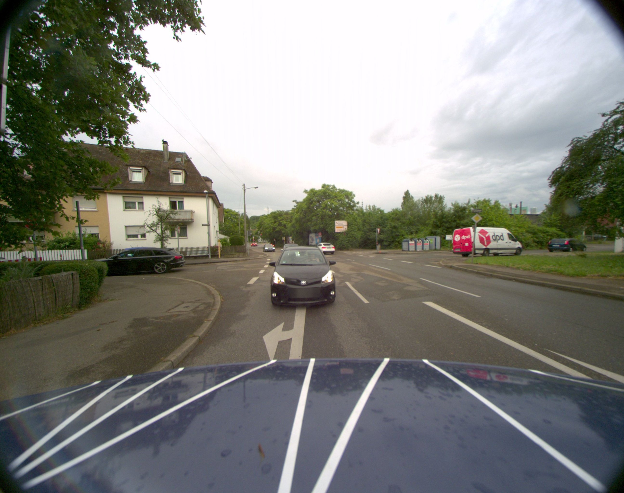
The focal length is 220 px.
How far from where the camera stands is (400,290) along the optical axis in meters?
7.55

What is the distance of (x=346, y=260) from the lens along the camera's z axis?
62.3 ft

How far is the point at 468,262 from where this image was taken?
46.3ft

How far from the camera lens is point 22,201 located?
527cm

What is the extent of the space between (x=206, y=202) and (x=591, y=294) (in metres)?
26.8

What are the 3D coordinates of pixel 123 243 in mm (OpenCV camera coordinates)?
(-18491, -552, 21319)

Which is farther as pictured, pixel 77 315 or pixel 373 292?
pixel 373 292

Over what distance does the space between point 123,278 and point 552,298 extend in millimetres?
17528

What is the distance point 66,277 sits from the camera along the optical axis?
15.7ft

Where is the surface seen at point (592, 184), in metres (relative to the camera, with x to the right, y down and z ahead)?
(13.34, -3.07, 10.47)

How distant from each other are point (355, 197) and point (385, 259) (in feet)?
66.6

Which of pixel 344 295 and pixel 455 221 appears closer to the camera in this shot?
pixel 344 295

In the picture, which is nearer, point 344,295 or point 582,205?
point 344,295

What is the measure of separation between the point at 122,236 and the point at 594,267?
32429 mm

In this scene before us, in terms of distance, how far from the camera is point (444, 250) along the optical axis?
29.2 metres

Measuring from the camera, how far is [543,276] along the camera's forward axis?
29.2ft

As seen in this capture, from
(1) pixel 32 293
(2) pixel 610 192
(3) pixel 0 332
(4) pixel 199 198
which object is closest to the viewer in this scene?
(3) pixel 0 332

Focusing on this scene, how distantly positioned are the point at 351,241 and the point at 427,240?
10.4m

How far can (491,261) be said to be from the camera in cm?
1424

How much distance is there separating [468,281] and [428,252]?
18.7m

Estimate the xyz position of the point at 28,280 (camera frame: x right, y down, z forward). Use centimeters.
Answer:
(-712, 79, 548)

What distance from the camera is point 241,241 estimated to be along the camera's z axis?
31072 mm

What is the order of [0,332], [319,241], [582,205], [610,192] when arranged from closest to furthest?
[0,332]
[610,192]
[582,205]
[319,241]
